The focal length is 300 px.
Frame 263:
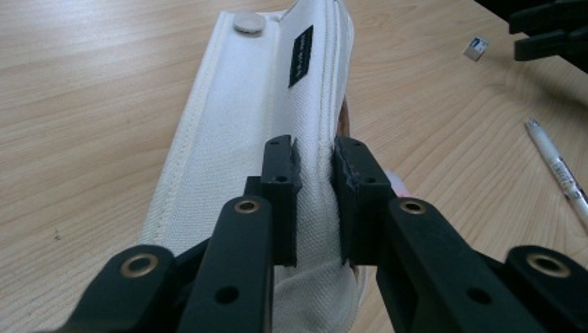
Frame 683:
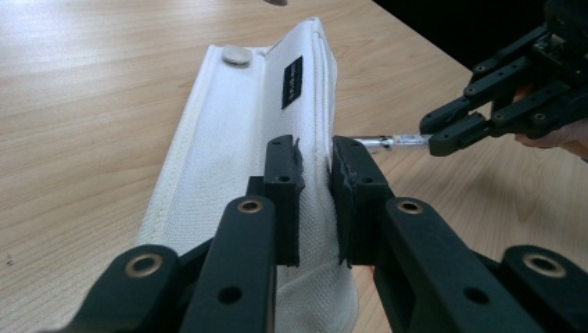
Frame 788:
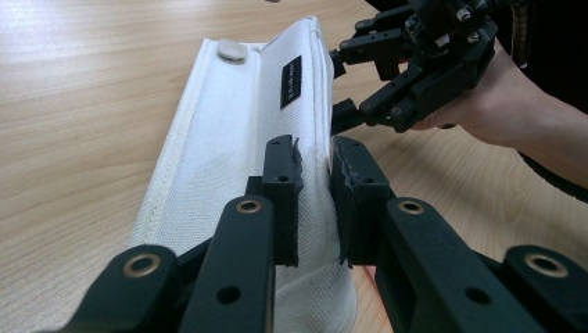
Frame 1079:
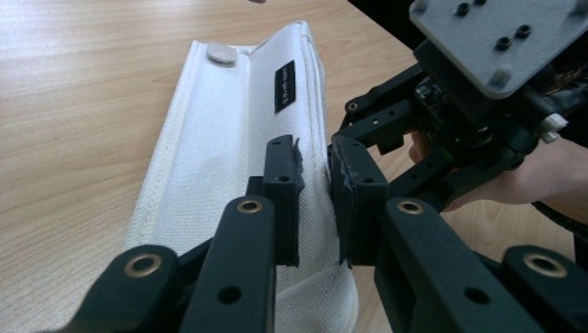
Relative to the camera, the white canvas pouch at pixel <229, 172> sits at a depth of 0.191 m.
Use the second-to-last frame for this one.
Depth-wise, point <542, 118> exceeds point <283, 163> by 0.122 m.
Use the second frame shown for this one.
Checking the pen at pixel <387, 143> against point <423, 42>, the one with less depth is the pen at pixel <387, 143>.
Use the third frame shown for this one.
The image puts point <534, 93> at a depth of 0.216 m.
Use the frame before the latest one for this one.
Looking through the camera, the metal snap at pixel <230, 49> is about 0.264 m away.
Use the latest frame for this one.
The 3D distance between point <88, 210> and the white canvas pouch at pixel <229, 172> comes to 0.079 m.
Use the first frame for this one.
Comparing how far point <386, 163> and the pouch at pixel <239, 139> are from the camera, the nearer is the pouch at pixel <239, 139>.
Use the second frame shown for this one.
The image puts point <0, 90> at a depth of 0.192 m.
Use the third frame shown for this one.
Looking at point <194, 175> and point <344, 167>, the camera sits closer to point <344, 167>.
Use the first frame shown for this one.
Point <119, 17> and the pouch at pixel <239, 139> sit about 0.158 m from each other.
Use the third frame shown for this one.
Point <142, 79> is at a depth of 0.232 m.
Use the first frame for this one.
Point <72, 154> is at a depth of 0.172 m.
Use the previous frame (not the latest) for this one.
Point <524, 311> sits 0.047 m from the camera.
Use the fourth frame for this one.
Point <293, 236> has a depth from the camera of 0.088 m.
